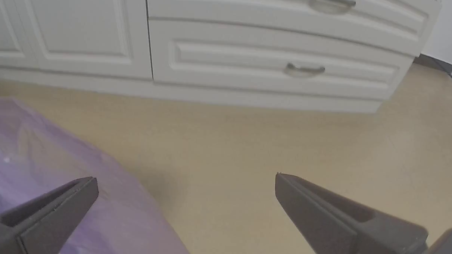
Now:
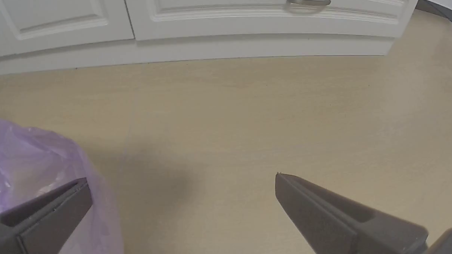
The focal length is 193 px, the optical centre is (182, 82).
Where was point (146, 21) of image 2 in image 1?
[165, 67]
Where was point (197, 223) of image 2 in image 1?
[187, 242]
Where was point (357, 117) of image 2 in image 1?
[333, 171]
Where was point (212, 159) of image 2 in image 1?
[206, 193]
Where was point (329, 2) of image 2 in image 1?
[324, 69]
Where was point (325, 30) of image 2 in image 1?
[317, 91]
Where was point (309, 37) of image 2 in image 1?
[303, 96]
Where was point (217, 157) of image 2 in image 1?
[209, 191]
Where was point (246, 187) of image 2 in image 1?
[230, 219]
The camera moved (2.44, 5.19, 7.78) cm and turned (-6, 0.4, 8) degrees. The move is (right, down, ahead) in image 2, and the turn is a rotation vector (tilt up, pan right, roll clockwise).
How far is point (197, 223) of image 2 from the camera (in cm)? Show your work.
Same point in image 1: (187, 242)
Lens distortion: too large to triangulate
Depth ≈ 24.7 cm
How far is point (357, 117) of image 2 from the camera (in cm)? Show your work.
Same point in image 1: (333, 171)
Lens distortion: too large to triangulate
Depth ≈ 33.3 cm
